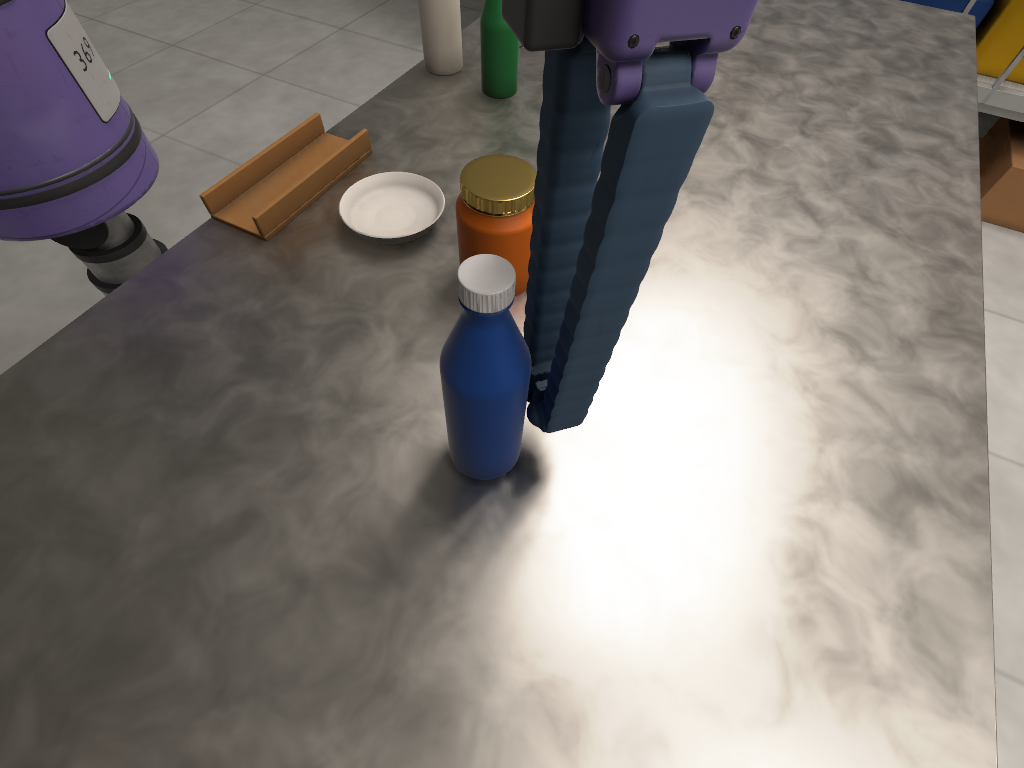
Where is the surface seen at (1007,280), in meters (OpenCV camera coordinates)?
(1.765, -0.369, 1.778)

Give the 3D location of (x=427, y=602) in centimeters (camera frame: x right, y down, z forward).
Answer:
(-6.7, 17.2, 39.4)

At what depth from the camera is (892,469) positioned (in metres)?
0.470

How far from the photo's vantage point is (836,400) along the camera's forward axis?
511mm

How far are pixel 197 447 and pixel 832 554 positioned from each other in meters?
0.571

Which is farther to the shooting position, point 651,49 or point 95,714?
point 95,714

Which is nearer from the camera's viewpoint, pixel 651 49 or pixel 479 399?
pixel 651 49

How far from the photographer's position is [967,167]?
2.462ft

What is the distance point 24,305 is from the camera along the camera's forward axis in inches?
62.23

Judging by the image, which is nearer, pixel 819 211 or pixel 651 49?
pixel 651 49

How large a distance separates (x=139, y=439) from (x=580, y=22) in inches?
19.74

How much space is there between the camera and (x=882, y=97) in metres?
0.861

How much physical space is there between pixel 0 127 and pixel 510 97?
686mm

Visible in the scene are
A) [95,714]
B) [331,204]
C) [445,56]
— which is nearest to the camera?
[95,714]

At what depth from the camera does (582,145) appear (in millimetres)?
265

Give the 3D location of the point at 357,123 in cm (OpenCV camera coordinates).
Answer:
(-23.8, -40.1, 76.8)

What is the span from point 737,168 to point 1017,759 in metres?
1.303

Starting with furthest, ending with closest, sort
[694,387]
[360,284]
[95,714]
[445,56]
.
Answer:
[445,56] > [360,284] > [694,387] > [95,714]

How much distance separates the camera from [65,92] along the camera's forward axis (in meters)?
0.661

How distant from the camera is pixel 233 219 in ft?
2.050

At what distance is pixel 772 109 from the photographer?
0.827m

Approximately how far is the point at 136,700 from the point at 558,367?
0.379 meters

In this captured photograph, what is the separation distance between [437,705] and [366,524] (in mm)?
148
